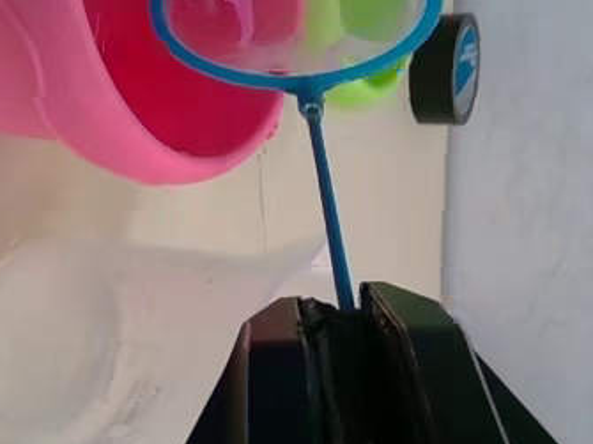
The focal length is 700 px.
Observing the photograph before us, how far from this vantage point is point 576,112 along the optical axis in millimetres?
692

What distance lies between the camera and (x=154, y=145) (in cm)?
17.5

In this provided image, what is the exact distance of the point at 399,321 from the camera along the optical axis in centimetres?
7.4

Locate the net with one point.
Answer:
(296, 0)

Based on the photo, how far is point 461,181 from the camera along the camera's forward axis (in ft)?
2.479

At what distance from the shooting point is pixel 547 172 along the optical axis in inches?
28.27

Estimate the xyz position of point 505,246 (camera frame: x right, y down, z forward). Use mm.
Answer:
(226, 28, 757)

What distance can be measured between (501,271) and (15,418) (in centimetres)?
62.9

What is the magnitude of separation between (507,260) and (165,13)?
2.137ft

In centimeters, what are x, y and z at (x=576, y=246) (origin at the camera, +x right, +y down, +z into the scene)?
(29.1, 2.7, 72.6)

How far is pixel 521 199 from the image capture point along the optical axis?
2.419 feet

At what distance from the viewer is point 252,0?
0.183 metres

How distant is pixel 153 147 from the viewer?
0.571ft

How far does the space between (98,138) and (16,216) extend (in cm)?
8.9
